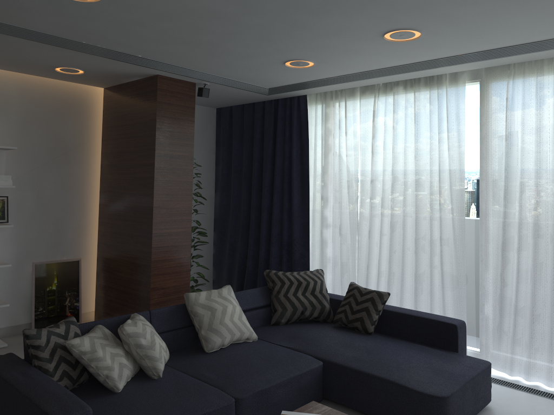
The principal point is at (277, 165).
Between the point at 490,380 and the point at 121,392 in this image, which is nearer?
the point at 121,392

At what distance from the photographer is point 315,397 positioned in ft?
10.5

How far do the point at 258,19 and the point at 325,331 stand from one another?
2476 mm

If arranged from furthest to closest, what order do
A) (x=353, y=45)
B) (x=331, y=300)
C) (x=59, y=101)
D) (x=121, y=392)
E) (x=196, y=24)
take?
(x=59, y=101)
(x=331, y=300)
(x=353, y=45)
(x=196, y=24)
(x=121, y=392)

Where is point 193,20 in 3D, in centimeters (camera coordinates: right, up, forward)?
(-54, 93, 307)

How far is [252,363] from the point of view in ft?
10.4

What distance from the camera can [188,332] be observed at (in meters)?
3.54

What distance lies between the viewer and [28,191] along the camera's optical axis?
4.77m

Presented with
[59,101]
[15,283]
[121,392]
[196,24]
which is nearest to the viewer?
[121,392]

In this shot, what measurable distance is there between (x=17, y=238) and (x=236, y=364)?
2.81 meters

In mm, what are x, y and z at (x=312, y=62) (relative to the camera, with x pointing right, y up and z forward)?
(298, 859, 4020)

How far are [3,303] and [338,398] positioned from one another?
10.3 ft

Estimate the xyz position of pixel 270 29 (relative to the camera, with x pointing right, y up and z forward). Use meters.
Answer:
(-0.05, 0.91, 3.21)

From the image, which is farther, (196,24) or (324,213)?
(324,213)

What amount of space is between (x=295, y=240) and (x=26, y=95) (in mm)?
3189

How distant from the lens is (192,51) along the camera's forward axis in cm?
375

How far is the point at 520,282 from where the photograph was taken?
384 centimetres

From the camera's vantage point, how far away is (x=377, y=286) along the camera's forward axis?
4.75m

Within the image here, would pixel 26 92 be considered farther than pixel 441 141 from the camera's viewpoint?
Yes

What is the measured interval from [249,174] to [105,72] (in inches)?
86.2

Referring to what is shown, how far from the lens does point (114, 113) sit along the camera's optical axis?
506 cm

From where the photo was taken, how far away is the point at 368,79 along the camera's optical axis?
4588 millimetres

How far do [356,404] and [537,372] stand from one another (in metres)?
1.63
